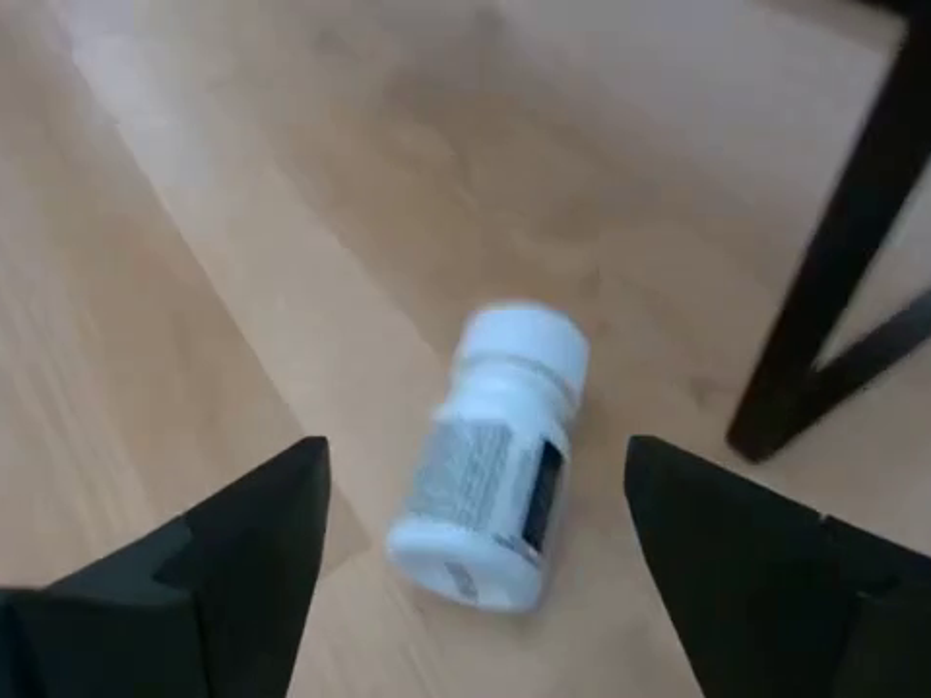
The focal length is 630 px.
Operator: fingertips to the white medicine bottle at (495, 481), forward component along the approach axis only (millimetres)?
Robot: 18
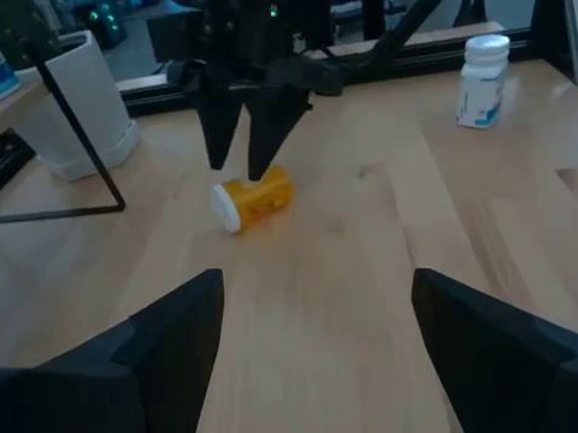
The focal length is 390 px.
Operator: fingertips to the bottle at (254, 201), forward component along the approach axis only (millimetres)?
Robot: 233
